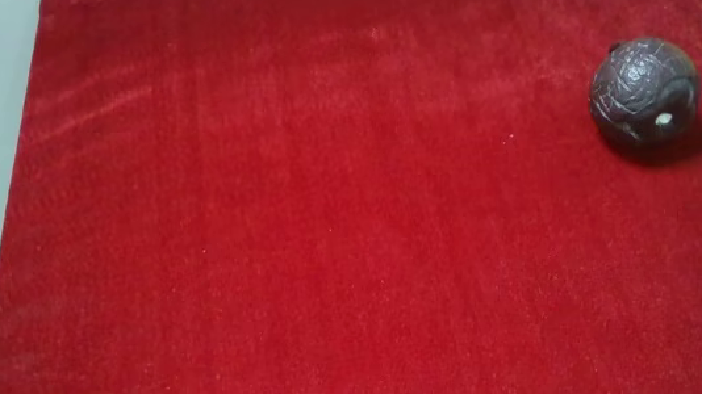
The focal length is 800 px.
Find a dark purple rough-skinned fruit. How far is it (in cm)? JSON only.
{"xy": [646, 86], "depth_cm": 43.7}
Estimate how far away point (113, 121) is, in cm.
53.3
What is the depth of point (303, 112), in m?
0.52
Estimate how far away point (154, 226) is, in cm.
48.1
